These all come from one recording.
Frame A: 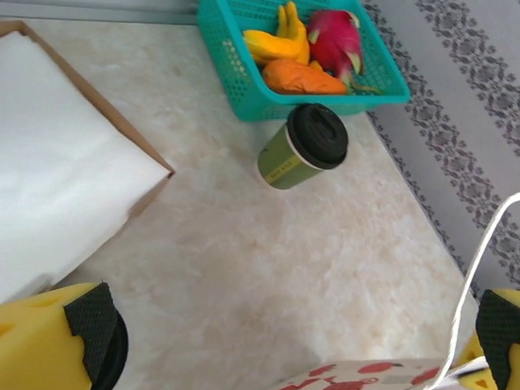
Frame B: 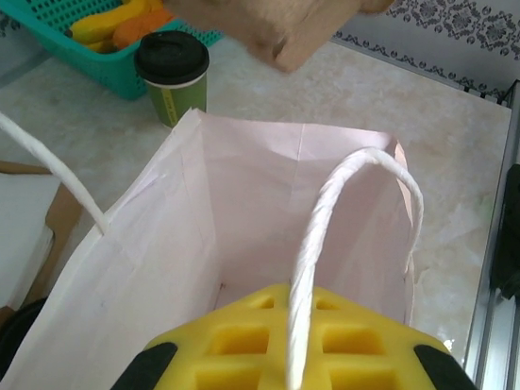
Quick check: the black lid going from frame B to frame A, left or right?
right

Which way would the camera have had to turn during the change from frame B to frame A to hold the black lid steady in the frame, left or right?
right

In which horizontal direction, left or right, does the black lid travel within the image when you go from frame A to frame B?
left

